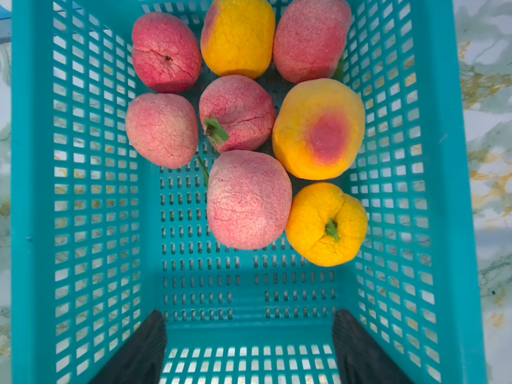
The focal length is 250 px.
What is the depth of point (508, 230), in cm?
23.9
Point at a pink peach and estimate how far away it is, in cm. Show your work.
Position in the image: (165, 46)
Opposite edges: (132, 53), (199, 51)
Apparent span = √((199 − 132)² + (53 − 51)²) = 67 px
Physical span ≈ 5.5 cm
Depth = focal length × physical span ÷ apparent span = 250 × 5.5 ÷ 67 = 20.5 cm
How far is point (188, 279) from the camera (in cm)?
24.2
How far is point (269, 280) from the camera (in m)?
0.24
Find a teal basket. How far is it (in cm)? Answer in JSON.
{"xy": [119, 254], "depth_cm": 20.7}
